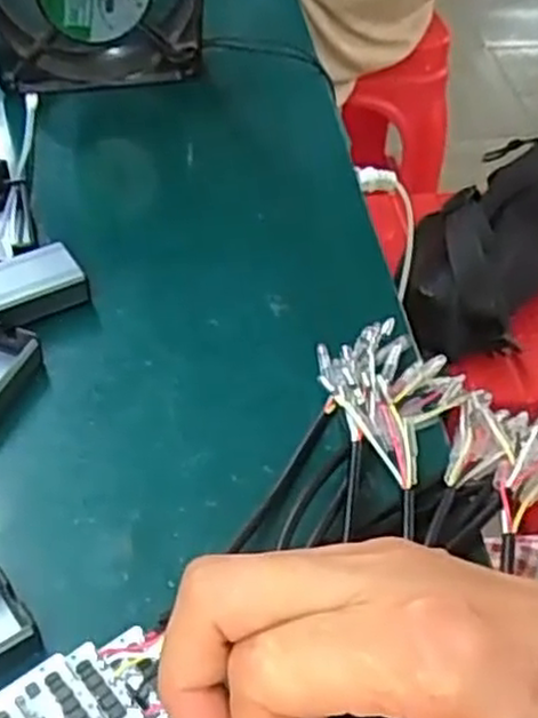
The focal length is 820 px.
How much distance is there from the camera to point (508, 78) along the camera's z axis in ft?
6.771

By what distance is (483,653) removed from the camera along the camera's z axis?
17.7cm

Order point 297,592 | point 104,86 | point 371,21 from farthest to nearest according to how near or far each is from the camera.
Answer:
point 371,21, point 104,86, point 297,592

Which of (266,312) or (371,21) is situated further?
(371,21)

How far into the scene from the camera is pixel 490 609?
0.190 metres

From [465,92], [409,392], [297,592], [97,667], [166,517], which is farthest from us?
[465,92]

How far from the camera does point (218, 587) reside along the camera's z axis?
19.6 cm

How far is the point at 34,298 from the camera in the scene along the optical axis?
0.346m

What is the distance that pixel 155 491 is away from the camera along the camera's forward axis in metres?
0.301

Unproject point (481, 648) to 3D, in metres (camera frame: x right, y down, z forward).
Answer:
(0.046, 0.063, 0.178)

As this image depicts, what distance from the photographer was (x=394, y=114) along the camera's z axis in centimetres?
118.5

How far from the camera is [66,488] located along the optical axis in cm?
29.9

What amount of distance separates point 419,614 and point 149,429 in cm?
16.6

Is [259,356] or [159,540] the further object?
[259,356]

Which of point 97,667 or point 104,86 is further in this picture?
point 104,86

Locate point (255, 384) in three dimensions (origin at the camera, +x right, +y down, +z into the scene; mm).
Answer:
(-6, 11, 339)

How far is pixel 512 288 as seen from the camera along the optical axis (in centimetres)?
66.7

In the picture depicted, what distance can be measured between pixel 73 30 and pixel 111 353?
0.213m

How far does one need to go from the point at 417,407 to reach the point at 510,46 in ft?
6.705

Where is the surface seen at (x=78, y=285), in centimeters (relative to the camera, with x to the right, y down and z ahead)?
(-8.4, -3.2, 35.8)

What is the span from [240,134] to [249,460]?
248 mm

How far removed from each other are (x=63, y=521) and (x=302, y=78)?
32.8cm

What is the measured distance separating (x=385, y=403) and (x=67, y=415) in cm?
12.6
